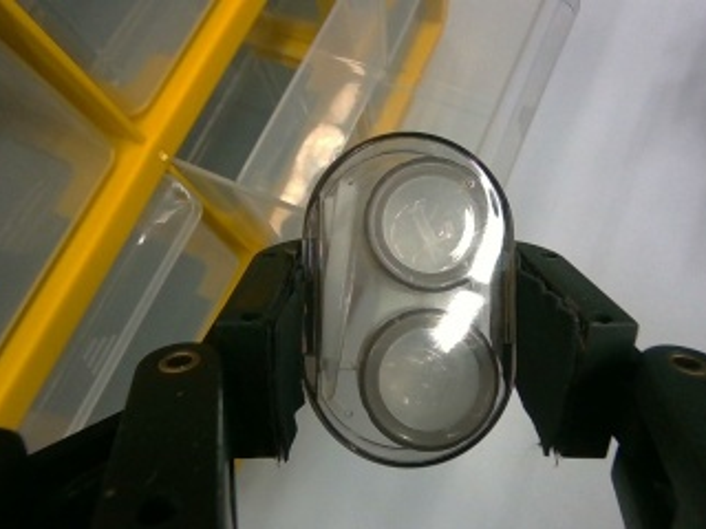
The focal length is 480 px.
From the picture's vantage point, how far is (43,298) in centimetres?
13.4

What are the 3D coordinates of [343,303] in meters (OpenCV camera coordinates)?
(-0.002, 0.006, 0.080)

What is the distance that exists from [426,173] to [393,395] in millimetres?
38

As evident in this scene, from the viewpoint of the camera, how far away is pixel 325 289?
82 millimetres

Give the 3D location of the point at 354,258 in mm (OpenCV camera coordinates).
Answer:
(0, -1, 82)

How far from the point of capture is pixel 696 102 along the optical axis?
1.173 ft

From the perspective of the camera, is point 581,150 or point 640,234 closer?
point 640,234

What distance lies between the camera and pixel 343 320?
8.0 centimetres

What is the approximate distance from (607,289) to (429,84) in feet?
0.69

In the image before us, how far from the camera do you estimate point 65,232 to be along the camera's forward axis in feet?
0.45

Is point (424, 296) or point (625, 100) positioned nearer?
point (424, 296)

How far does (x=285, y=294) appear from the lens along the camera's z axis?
3.16 inches

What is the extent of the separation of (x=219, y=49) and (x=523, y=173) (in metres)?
0.26

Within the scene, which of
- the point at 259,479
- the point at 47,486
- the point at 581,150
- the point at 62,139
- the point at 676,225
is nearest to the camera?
the point at 47,486

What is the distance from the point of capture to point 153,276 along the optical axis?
154 mm

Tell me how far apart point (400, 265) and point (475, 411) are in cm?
2.7

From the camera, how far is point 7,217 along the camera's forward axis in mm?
126

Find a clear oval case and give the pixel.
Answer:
[407, 298]
